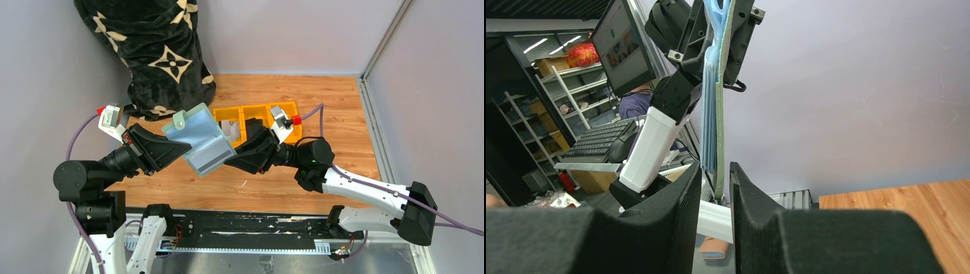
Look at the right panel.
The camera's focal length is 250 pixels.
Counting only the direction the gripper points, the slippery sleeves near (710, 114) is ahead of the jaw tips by 12 millimeters.
